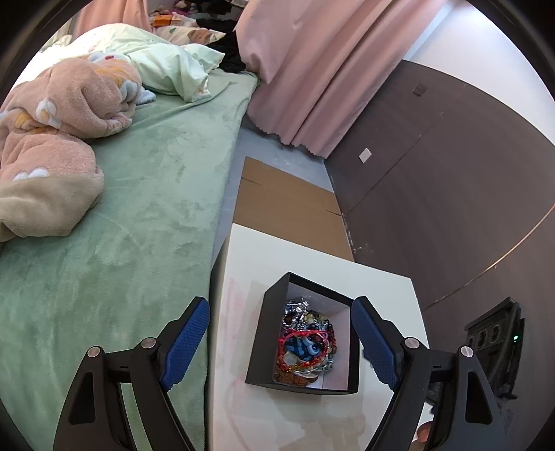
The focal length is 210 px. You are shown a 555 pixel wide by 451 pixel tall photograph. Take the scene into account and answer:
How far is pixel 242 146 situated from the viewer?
1.286m

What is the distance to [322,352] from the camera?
7.93 inches

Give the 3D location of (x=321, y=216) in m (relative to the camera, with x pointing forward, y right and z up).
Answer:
(1.209, 0.241, 0.143)

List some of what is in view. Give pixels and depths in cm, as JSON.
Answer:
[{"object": "green bed", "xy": [139, 208], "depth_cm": 23.3}]

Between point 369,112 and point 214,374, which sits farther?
point 369,112

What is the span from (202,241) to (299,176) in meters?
1.223

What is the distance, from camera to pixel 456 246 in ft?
1.967

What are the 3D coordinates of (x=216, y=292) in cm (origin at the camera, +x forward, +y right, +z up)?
(24.1, -7.4, -6.1)

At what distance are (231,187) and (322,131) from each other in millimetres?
880

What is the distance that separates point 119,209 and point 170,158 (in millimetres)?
143

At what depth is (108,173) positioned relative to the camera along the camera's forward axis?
0.754ft

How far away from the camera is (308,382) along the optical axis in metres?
0.194

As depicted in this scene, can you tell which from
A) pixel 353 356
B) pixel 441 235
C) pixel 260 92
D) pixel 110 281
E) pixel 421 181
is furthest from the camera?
pixel 260 92

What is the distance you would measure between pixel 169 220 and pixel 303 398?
27.2 centimetres

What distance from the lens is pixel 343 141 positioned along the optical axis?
58.60 inches

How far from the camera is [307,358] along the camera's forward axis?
0.203 m

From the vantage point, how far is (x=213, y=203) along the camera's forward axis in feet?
1.019

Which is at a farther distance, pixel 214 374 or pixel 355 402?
pixel 355 402
